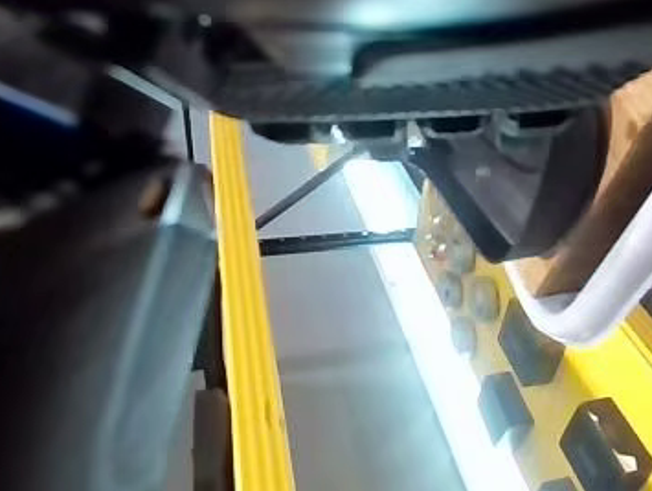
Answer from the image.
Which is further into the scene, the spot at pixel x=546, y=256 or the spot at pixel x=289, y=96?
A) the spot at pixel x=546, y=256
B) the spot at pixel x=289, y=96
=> A)
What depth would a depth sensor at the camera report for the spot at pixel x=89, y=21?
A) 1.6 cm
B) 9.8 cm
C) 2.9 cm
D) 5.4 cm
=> D)
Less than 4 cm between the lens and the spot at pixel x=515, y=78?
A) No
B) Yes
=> A)
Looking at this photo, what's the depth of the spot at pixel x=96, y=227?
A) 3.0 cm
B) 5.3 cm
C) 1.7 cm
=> B)
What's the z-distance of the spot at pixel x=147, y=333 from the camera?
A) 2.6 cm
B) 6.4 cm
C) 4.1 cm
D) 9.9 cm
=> B)
